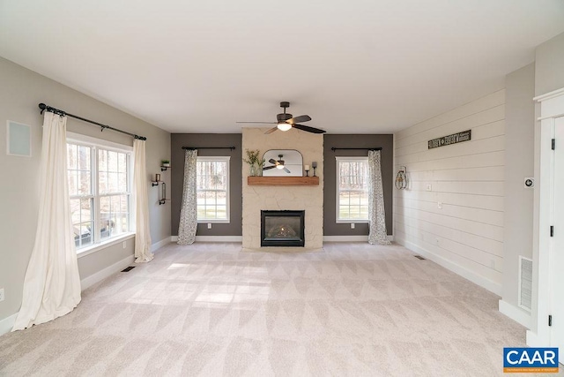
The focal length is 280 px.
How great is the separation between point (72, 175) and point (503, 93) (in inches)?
238

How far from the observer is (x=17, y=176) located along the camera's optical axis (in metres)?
2.96

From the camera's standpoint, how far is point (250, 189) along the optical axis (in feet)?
20.8

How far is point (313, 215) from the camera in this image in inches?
250

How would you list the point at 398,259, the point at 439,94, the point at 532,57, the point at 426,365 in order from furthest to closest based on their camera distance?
the point at 398,259 → the point at 439,94 → the point at 532,57 → the point at 426,365

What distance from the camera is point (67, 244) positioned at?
135 inches

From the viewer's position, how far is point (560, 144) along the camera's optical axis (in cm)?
239

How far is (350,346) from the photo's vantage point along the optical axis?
8.50 feet

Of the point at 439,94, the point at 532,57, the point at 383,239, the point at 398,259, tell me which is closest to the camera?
the point at 532,57

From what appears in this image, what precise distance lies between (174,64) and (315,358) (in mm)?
3221

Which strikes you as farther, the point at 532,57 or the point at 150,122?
the point at 150,122

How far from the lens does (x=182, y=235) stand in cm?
678

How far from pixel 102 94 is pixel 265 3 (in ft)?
10.5

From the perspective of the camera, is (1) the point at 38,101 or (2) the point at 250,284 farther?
(2) the point at 250,284

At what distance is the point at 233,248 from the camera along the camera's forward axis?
6418mm

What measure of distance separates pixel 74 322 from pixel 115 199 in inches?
94.7

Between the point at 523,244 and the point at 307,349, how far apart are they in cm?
260

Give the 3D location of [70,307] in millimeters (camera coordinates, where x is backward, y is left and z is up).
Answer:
(-3287, 2531, -1421)

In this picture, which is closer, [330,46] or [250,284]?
[330,46]

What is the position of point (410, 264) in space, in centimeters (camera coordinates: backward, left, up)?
(-515, -240, -142)

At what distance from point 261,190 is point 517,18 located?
4984mm

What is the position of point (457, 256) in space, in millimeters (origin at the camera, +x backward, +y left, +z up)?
(-4605, -2941, -1135)

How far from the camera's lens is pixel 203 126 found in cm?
627
